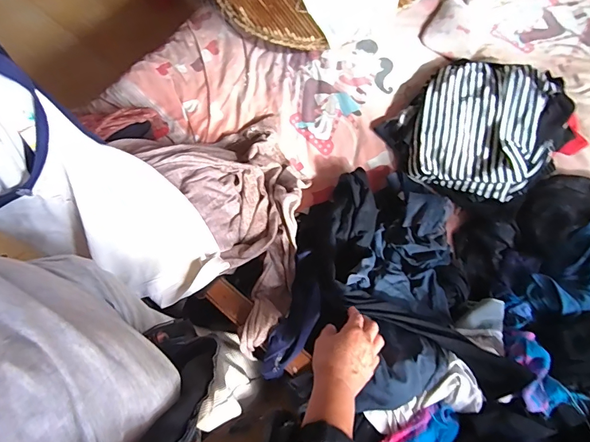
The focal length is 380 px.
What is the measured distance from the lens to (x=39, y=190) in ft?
1.44

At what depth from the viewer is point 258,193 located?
76.9 cm

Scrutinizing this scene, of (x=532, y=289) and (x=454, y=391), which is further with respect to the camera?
(x=532, y=289)

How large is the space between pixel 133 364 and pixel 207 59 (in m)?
0.87

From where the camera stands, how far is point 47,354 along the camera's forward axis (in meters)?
0.23

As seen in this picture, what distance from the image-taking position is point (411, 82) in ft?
3.04

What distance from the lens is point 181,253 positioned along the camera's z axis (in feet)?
2.02

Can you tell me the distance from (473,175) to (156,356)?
695mm

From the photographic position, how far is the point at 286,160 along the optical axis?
0.87 m

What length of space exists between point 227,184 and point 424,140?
42.1cm

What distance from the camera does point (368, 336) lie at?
53.8cm

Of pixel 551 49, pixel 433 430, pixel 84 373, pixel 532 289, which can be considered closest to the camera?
pixel 84 373

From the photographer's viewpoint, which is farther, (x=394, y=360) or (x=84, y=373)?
(x=394, y=360)

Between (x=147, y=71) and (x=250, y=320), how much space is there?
711 millimetres

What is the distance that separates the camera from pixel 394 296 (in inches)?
26.23

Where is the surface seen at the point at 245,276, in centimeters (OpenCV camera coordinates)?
(-9.7, 11.0, 75.9)

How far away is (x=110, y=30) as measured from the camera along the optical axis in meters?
1.59

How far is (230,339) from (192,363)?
0.39m

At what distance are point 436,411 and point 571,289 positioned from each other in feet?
1.14

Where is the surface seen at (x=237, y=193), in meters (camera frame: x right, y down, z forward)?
(-0.110, -0.053, 0.737)

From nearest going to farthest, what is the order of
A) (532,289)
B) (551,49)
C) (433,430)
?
(433,430)
(532,289)
(551,49)

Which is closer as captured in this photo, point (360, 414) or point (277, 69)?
point (360, 414)

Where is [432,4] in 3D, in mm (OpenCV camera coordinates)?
(353, -557, 988)
